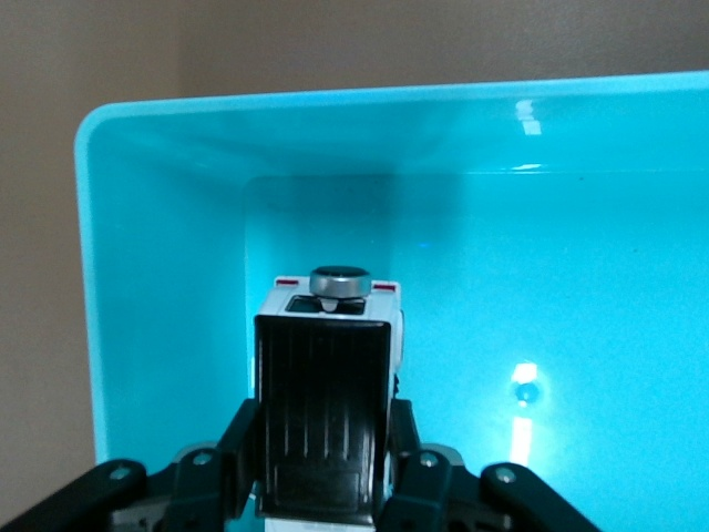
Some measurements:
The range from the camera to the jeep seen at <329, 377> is 13.9 cm.
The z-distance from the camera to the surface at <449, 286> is 21.7 cm.
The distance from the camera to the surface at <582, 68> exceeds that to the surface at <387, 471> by 5.5 cm.
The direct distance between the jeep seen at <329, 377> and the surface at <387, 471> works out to 3.8 cm.
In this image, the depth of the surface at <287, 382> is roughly 14.0 cm.
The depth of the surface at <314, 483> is 14.0 cm.
